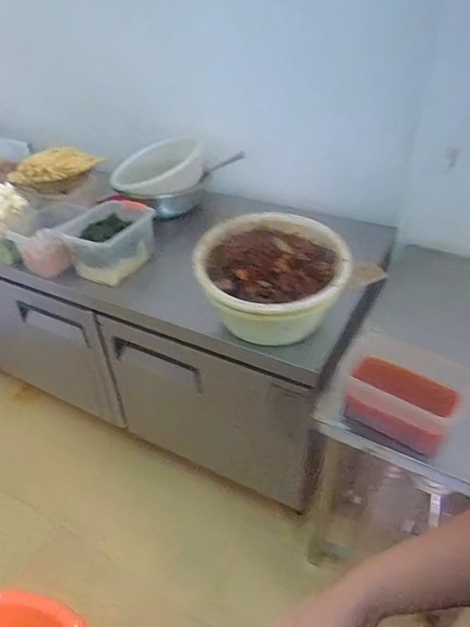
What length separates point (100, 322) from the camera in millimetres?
1285

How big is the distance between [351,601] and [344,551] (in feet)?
3.021

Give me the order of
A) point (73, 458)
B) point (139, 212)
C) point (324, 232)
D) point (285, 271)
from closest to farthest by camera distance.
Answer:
point (285, 271), point (324, 232), point (139, 212), point (73, 458)

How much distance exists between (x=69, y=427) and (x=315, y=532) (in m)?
0.969

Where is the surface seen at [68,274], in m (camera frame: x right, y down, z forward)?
(-0.467, -0.110, 1.272)

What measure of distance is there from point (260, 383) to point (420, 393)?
38.6 cm

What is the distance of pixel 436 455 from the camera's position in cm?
79.0

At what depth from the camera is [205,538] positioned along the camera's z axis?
4.535ft

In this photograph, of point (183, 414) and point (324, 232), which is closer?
point (324, 232)

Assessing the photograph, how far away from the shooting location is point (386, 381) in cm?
80.2

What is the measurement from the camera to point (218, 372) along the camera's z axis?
1133 millimetres

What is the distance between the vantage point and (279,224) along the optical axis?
1.056 m

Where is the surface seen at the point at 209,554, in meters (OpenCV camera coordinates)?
(-0.075, 0.718, 1.355)

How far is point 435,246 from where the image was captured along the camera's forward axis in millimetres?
1222

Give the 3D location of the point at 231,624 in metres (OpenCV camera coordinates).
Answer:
(-0.010, 0.850, 1.247)

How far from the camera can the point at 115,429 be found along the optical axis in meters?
1.625

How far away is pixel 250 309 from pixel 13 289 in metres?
0.877

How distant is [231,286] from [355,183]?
0.489m

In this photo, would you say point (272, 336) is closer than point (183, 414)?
Yes

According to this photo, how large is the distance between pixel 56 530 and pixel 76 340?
0.634 meters

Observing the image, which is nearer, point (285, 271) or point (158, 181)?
point (285, 271)

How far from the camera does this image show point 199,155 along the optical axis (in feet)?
4.435

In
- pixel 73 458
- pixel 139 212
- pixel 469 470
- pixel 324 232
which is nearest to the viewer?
pixel 469 470
